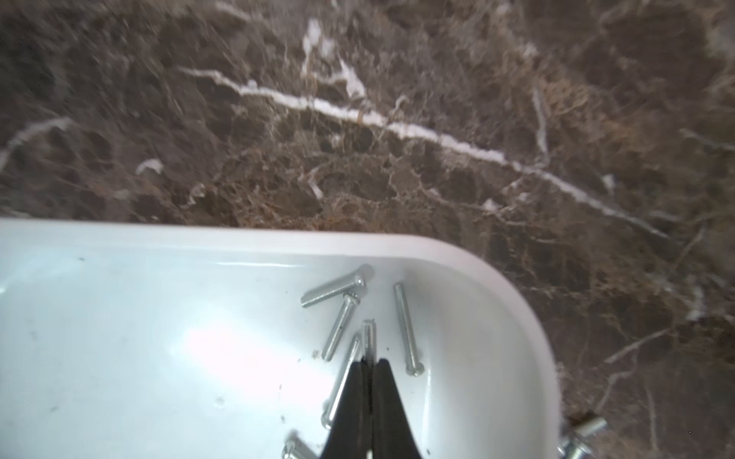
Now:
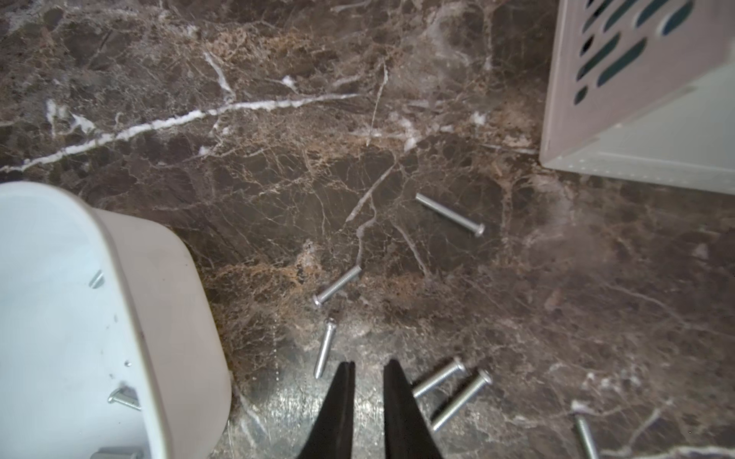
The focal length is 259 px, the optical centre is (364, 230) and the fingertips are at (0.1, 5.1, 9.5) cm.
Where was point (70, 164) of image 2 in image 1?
[314, 124]
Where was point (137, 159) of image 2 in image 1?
[405, 169]
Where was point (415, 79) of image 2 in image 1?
[724, 253]
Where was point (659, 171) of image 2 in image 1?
out of view
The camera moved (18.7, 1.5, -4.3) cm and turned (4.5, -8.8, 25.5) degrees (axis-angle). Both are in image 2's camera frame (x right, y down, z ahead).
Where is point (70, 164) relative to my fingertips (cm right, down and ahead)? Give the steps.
Same point in image 1: (314, 124)
Lens distortion: small
With the camera's turn undone = (314, 124) rotated by (-4.5, 8.8, -25.5) degrees = (320, 171)
Disparity in x = 320 - 70 = 250 px
Pixels from centre = 320 - 364 = -44 px
Depth = (focal length * move right - pixels from centre * move ahead) / disparity = (259 * 18.7 - (-44) * (-4.3)) / 250 = (4843.3 - 189.2) / 250 = 4654.1 / 250 = 18.6 cm
Right of the camera: about -21.2 cm
Down from the camera: about -4.5 cm
From the fingertips = (right, down, depth) - fingertips = (-21.2, -4.5, 18.6) - (0.1, 5.1, 9.5) = (-21.3, -9.6, 9.1) cm
Between the fingers? no
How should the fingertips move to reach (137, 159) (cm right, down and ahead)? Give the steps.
Same point in image 1: (405, 169)
Lens distortion: small
With the camera's turn undone = (405, 169) rotated by (-4.5, 8.8, -25.5) degrees = (418, 168)
Disparity in x = 418 - 137 = 281 px
Pixels from centre = 418 - 364 = 54 px
Depth = (focal length * move right - pixels from centre * move ahead) / disparity = (259 * 18.7 - 54 * (-4.3)) / 281 = (4843.3 - (-232.2)) / 281 = 5075.5 / 281 = 18.1 cm
Right of the camera: about -16.0 cm
Down from the camera: about -4.6 cm
From the fingertips = (right, down, depth) - fingertips = (-16.0, -4.6, 18.1) - (0.1, 5.1, 9.5) = (-16.1, -9.7, 8.6) cm
Between the fingers? no
